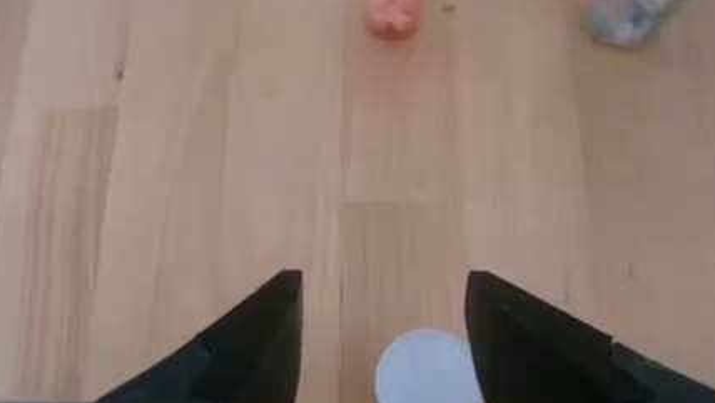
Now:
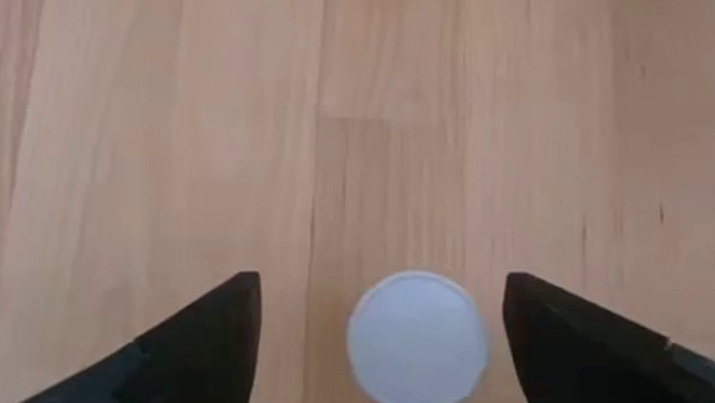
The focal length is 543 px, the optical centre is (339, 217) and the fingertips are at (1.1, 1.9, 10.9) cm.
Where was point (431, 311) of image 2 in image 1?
[438, 359]
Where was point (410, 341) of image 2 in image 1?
[422, 383]
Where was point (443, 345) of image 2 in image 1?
[447, 385]
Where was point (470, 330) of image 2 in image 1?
[467, 374]
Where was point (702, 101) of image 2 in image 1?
[658, 174]
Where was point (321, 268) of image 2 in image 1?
[350, 328]
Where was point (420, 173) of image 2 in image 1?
[427, 245]
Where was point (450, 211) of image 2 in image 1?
[453, 276]
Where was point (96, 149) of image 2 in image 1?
[163, 235]
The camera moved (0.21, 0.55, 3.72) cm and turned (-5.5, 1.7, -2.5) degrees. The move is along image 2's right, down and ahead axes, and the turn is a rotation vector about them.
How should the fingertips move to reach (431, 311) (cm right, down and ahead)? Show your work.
Match in image 1: (438, 359)
Lens distortion: small
Corrected for the turn = (438, 359) rotated by (5.5, -1.7, 2.5) degrees = (415, 308)
Parallax in x = 415 − 431 = -16 px
Pixels from centre = 415 − 339 = 76 px
Depth = (focal length × move right − pixels from centre × move ahead) / parallax = (543 × 0.21 − 76 × 3.72) / (-16) = (114.03 − 282.72) / (-16) = -168.69 / (-16) = 10.5 cm
Right of the camera = (x − centre x) × depth / focal length = (431 − 339) × 10.5 / 543 = 1.8 cm
Down from the camera = (y − centre y) × depth / focal length = (311 − 217) × 10.5 / 543 = 1.8 cm
From the fingertips = (right, down, depth) − fingertips = (1.8, 1.8, 10.5) − (1.1, 1.9, 10.9) = (0.7, -0.1, -0.4) cm
Between the fingers? yes
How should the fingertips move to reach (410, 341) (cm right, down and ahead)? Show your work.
Match in image 1: (422, 383)
Lens distortion: small, but there's too little parallax to triangulate reliably
Estimated depth ≈ 9.8 cm
Right of the camera = (x − centre x) × depth / focal length = (410 − 339) × 9.8 / 543 = 1.3 cm
Down from the camera = (y − centre y) × depth / focal length = (341 − 217) × 9.8 / 543 = 2.2 cm
From the fingertips = (right, down, depth) − fingertips = (1.3, 2.2, 9.8) − (1.1, 1.9, 10.9) = (0.2, 0.3, -1.1) cm
Between the fingers? yes
